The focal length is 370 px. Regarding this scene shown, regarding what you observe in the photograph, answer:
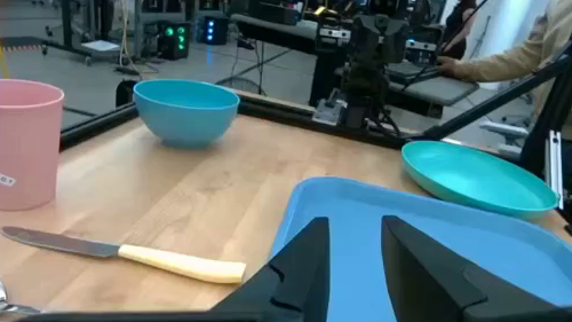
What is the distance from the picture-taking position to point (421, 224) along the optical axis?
0.48 meters

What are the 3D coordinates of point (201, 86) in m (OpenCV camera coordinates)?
(-0.142, -0.127, 0.646)

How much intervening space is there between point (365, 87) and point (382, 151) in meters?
0.13

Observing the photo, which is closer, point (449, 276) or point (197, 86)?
point (449, 276)

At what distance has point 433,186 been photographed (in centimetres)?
55.2

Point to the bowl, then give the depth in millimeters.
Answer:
(187, 108), 512 millimeters

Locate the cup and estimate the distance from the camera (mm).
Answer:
[6,140], 336 mm

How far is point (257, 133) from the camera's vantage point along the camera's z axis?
0.68 m

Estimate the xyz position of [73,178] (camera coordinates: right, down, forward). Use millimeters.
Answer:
(-239, 20, 438)

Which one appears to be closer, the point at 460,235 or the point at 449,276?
the point at 449,276

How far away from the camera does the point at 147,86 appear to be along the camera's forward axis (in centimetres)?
58.8

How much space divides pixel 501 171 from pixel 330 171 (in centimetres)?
35.8

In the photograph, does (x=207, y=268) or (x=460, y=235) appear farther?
(x=460, y=235)

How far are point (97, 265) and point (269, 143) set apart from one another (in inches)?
14.63

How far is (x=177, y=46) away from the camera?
3.98m

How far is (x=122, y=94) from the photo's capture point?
0.74 metres

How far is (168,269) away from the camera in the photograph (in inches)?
12.61

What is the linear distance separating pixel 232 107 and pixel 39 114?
0.26 metres

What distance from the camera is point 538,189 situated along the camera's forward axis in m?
0.60
